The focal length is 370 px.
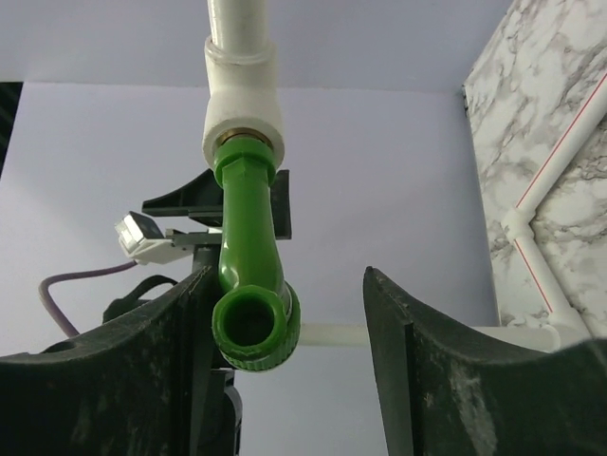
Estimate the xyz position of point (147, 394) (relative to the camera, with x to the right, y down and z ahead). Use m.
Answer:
(-0.035, 0.036, 0.082)

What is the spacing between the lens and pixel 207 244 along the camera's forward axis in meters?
0.350

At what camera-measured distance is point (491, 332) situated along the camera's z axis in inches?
16.33

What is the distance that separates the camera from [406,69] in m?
0.762

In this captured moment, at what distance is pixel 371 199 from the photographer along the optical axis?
2.397 ft

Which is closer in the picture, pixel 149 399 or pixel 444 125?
pixel 149 399

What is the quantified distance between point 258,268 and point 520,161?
576 mm

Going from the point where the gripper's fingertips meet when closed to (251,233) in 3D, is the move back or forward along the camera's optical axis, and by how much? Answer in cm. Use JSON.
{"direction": "back", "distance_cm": 2.2}

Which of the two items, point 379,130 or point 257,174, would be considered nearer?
point 257,174

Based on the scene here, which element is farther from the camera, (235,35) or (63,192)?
(63,192)

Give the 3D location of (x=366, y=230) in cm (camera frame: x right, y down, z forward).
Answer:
(11.4, -0.1, 70.9)

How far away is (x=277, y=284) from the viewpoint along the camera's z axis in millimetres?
120

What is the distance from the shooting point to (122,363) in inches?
2.80

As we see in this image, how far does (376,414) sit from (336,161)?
1.532 ft

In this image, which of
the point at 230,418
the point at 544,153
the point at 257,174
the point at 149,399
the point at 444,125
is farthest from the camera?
the point at 444,125

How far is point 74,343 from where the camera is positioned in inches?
3.06

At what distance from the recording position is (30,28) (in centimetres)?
64.5

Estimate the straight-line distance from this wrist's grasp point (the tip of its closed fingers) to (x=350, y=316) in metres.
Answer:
0.531

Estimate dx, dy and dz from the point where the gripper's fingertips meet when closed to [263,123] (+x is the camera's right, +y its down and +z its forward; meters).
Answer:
(-0.013, -0.066, 0.012)

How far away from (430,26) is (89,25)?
59.8 centimetres

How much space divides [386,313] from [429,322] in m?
0.020

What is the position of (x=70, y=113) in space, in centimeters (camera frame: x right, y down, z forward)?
(-48.0, -23.8, 74.8)

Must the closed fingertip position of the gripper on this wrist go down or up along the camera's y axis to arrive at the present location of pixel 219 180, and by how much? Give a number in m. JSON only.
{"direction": "up", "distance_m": 0.041}

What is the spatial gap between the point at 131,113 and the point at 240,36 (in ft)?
2.307

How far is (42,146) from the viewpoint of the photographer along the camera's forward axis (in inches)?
28.35

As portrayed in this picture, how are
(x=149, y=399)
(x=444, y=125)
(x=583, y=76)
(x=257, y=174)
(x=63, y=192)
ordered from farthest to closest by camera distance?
(x=444, y=125) > (x=63, y=192) > (x=583, y=76) > (x=257, y=174) > (x=149, y=399)

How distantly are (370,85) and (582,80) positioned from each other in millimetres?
433
